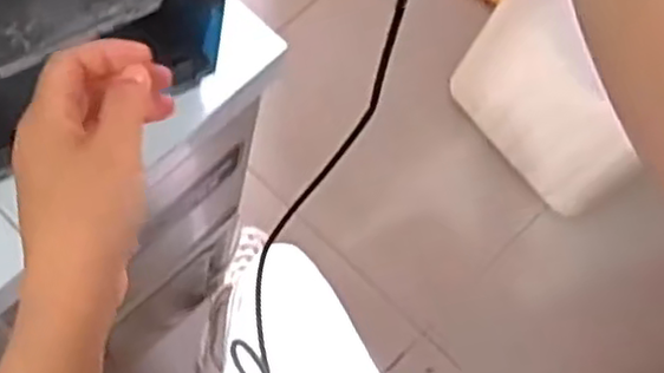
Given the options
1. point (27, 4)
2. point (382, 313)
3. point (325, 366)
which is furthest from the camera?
point (382, 313)

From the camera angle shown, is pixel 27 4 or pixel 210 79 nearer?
pixel 27 4

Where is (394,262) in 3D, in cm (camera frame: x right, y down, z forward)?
(10.3, 13.5, 141.8)

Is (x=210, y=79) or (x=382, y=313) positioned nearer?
(x=210, y=79)

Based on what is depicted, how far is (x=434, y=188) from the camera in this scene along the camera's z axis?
1.406m

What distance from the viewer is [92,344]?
1.134 ft

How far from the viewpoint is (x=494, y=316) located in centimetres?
141.5

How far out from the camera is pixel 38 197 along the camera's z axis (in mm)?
343

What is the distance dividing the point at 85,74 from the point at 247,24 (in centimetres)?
27.4

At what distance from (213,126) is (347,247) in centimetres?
82.5

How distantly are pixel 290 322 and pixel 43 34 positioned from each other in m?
0.411

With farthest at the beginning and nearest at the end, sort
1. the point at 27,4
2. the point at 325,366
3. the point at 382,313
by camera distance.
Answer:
the point at 382,313
the point at 325,366
the point at 27,4

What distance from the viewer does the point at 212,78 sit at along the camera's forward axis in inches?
24.29

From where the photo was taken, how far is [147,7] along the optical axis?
0.487 meters

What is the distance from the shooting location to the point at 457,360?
1402 mm

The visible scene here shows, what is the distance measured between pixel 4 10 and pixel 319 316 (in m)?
0.448

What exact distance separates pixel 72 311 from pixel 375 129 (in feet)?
3.549

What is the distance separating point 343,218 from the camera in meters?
1.410

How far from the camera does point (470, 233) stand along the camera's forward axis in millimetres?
1414

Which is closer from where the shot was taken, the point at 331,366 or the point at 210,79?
the point at 210,79

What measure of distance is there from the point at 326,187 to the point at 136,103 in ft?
3.403

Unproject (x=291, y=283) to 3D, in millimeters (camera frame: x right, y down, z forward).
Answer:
(-44, 102, 819)

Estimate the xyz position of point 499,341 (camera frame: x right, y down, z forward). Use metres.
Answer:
(0.279, 0.270, 1.412)
